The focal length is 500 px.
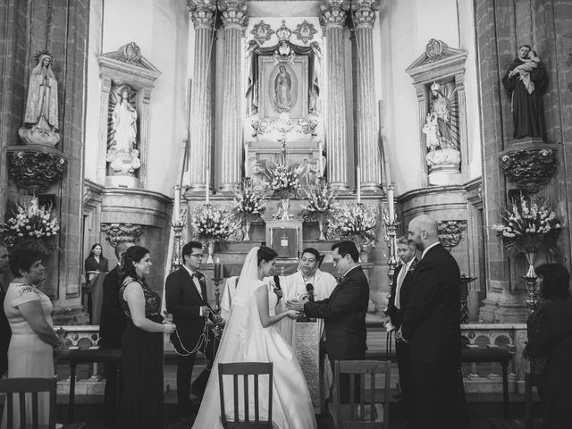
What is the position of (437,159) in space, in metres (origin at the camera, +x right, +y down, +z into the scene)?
(3.65, -1.33, 12.08)

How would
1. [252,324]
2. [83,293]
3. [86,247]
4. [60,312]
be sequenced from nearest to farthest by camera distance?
[252,324]
[60,312]
[83,293]
[86,247]

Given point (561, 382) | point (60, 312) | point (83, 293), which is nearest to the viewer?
point (561, 382)

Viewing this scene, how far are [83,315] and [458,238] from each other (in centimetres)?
802

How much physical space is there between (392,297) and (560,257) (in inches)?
102

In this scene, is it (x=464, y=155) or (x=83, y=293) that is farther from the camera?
(x=464, y=155)

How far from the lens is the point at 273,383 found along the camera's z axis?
4293 millimetres

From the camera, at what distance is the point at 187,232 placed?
12586 mm

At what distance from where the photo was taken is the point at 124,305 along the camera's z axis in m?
4.11

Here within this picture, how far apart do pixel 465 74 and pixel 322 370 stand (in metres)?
8.89

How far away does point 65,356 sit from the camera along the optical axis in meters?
5.00

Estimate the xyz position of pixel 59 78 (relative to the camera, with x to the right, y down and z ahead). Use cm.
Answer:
(-345, -208, 763)

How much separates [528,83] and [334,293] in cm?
460

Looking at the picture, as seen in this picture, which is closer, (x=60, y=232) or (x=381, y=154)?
(x=60, y=232)

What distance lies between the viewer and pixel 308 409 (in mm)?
4297

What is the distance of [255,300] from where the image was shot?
4.50 meters

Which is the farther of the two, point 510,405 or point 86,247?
point 86,247

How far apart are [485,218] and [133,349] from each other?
5478 millimetres

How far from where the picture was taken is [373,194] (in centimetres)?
1269

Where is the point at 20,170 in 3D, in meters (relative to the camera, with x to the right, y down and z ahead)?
(-3.73, -0.62, 7.03)

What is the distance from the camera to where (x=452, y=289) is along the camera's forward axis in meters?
3.89

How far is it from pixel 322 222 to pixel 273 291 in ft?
24.1

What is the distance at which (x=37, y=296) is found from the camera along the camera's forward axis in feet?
12.6
